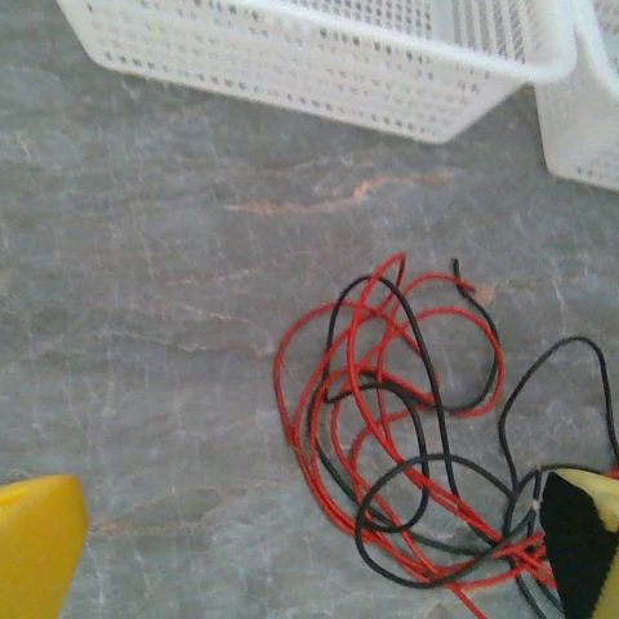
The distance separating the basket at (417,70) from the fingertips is 11.2 in.
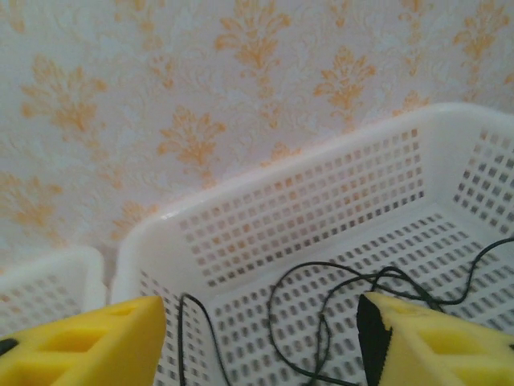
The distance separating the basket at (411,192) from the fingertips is 11.7 in.
